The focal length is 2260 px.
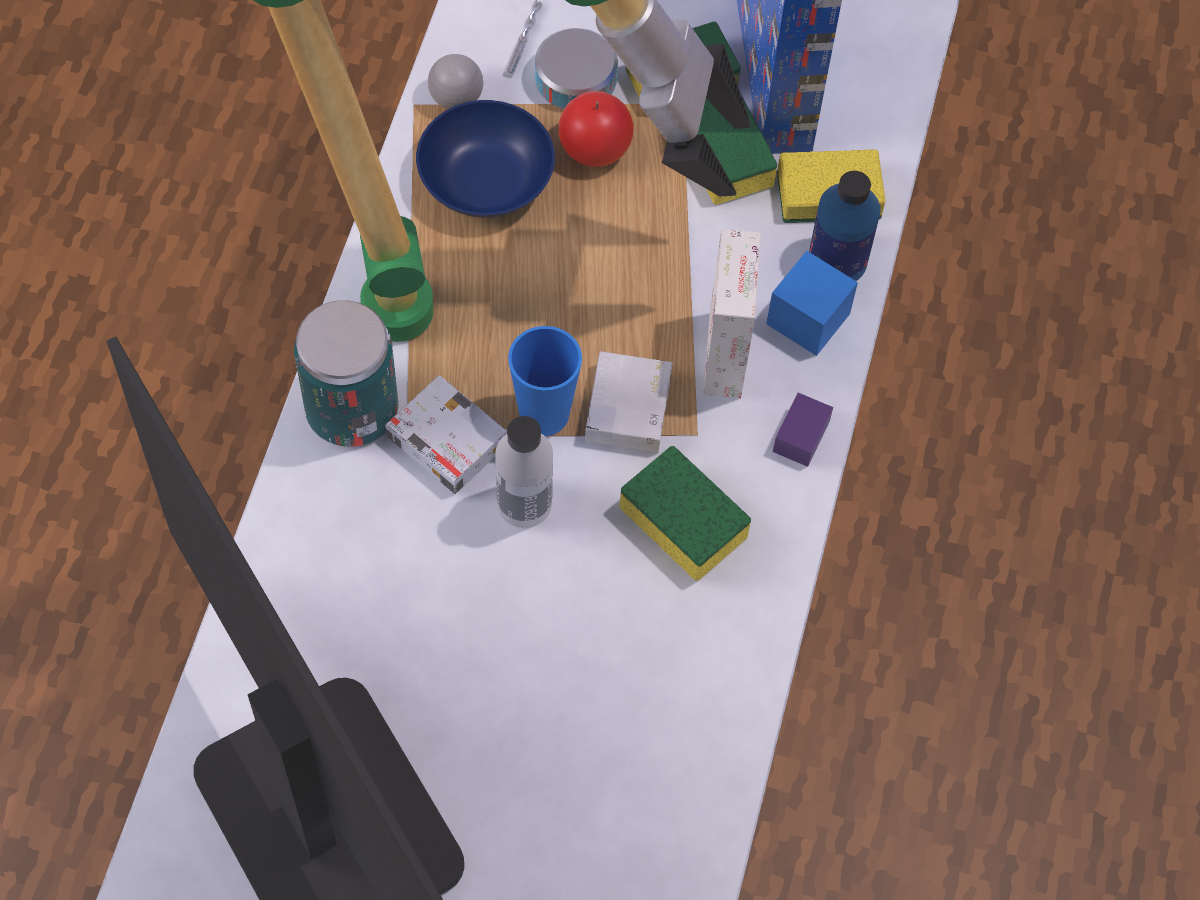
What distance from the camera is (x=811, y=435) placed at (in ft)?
6.987

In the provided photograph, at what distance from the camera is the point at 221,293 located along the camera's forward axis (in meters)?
2.971

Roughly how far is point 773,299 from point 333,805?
2.204ft

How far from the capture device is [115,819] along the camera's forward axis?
8.670 feet

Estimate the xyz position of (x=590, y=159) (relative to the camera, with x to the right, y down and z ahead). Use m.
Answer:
(-0.009, -0.289, 2.256)

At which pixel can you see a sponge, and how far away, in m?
(684, 512), 2.078 m

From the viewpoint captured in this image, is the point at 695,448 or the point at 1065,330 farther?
the point at 1065,330

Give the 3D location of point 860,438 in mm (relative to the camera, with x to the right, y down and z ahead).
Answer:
(334, -15, 2899)

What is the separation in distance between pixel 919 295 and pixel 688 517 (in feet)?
3.348

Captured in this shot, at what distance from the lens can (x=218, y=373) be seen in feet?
9.568

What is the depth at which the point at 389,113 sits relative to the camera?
310.9cm

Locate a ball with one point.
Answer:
[455,80]

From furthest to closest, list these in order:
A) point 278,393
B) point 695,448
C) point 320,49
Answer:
point 278,393 → point 695,448 → point 320,49

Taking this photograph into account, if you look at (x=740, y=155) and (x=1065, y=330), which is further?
(x=1065, y=330)

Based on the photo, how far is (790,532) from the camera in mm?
2115

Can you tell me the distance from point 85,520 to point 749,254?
1.108 m

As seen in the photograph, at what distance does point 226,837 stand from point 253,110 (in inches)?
55.39

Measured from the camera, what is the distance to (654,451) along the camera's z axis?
2146mm

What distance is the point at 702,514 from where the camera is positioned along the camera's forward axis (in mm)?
2077
